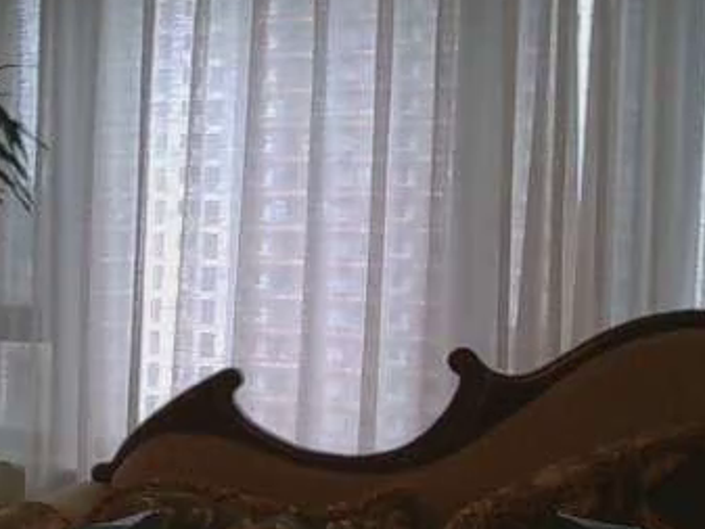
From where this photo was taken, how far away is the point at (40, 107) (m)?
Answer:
roughly 2.74 metres
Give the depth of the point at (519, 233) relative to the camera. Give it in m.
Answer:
roughly 2.40 metres
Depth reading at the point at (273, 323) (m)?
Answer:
roughly 2.51 metres
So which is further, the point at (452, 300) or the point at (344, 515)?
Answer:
the point at (452, 300)
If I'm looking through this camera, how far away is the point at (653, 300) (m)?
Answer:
roughly 2.33 metres
